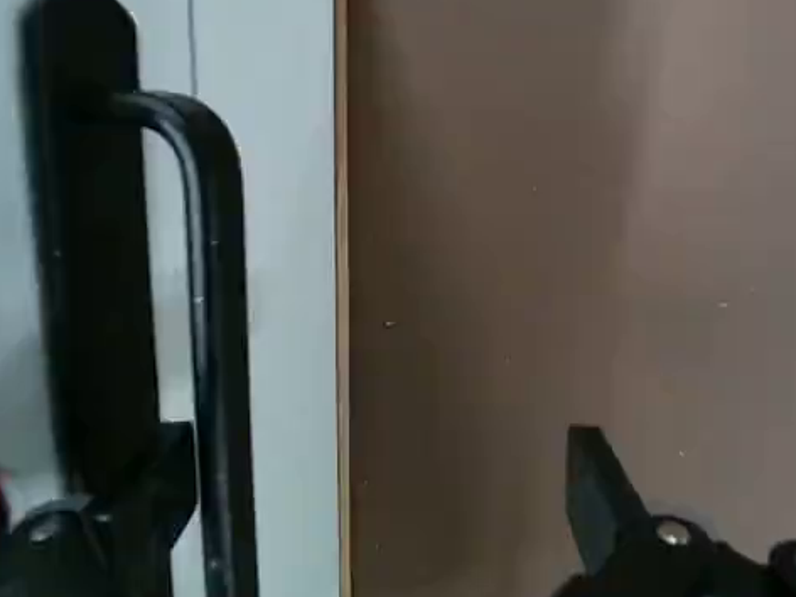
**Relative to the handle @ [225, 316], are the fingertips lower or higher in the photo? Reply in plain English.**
In the photo, the fingertips appear lower than the handle @ [225, 316].

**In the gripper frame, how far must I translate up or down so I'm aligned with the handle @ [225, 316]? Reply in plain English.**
0.038 metres up in the tool frame.

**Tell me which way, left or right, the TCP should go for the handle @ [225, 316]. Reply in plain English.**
The handle @ [225, 316]? left.

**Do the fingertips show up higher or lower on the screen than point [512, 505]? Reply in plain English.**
The fingertips are higher in the frame.

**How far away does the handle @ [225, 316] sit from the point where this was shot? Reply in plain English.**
Estimated at 0.120 metres.

